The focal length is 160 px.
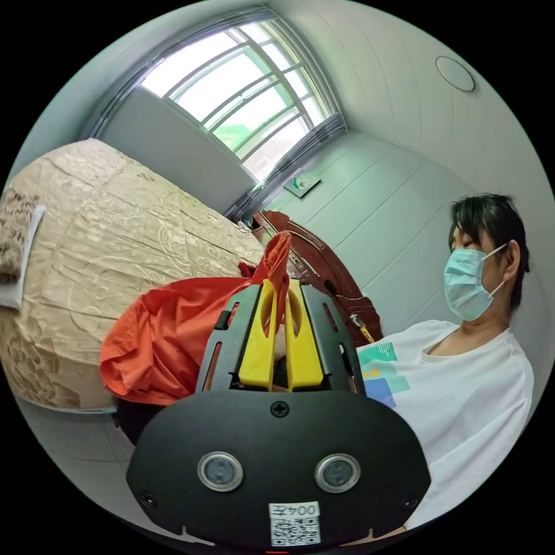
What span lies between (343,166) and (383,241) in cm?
162.3

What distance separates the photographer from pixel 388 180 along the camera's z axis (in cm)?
185.1

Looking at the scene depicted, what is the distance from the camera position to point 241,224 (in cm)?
251.0

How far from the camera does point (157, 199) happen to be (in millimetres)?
949

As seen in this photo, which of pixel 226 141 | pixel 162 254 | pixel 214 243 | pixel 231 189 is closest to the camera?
pixel 162 254

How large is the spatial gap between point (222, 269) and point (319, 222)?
177.7 cm

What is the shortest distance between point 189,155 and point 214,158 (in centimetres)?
40.9

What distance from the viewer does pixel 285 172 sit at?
108.49 inches

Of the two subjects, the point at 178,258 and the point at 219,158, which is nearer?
the point at 178,258

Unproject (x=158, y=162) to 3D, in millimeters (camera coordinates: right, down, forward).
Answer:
(-1789, -1733, 1551)

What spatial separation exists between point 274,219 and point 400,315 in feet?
7.760

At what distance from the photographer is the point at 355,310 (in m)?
1.714

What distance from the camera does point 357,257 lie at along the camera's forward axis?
1.929m

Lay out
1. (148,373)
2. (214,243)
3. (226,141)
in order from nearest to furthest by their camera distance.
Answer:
(148,373) → (214,243) → (226,141)

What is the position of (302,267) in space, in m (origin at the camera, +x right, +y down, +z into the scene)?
(0.266, -0.183, 2.023)

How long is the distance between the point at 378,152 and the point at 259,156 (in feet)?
7.081

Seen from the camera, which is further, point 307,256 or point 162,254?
point 307,256

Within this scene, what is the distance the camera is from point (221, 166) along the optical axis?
7.171 ft

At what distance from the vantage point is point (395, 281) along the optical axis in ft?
5.339

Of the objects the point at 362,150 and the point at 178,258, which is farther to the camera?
the point at 362,150

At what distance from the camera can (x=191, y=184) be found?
2120 mm

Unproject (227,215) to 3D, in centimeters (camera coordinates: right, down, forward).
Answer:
(-103.2, -128.3, 287.5)

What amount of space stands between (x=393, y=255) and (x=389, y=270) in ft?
0.669
